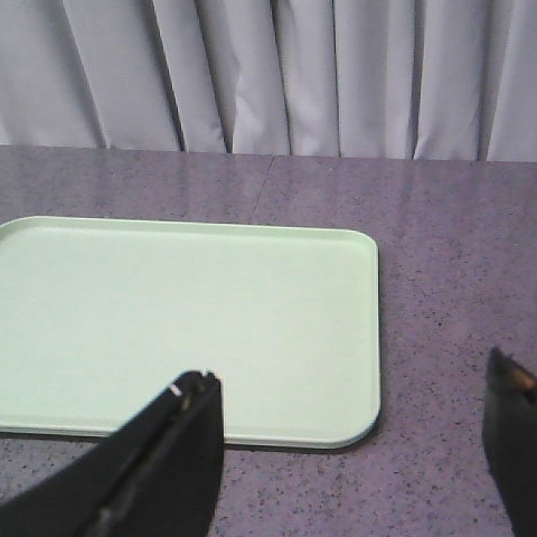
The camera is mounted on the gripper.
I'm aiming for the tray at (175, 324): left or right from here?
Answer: Left
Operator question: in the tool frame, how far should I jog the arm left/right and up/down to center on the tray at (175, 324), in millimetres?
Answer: Left by 135 mm / down by 134 mm
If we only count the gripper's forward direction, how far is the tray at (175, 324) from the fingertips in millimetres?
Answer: 291 mm
